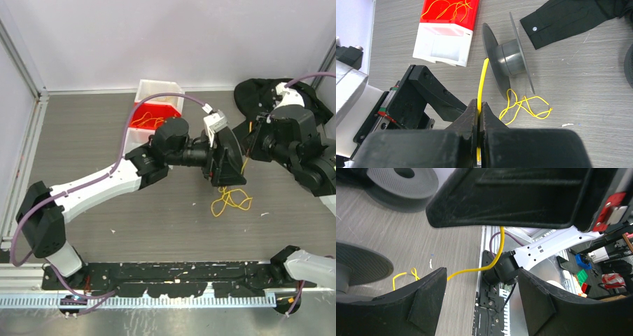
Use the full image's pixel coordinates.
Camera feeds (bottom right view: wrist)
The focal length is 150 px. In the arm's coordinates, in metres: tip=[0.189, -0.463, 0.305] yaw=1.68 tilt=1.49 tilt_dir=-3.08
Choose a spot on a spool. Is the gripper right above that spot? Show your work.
Spool: at (360, 264)
Where the gripper would land: (420, 319)
Gap right in the picture ≈ -0.124 m
Gap up in the picture ≈ 0.040 m
Picture right, in the arm's axes = (cos(yaw), sin(yaw)) = (cos(1.68), sin(1.68)) = (-0.109, 0.994)
Picture up, in the arm's axes = (-sin(yaw), cos(yaw)) = (-0.994, -0.109)
Move = gap right × picture right + gap up × picture up = -0.124 × (-0.109, 0.994) + 0.040 × (-0.994, -0.109) = (-0.026, -0.128) m
Goal = tip + move = (0.189, -0.463) + (-0.026, -0.128) = (0.163, -0.591) m
Length of the move = √((-0.026)² + (-0.128)²) = 0.131 m
Lined up (within 0.02 m)? 0.131 ≥ 0.02, so no
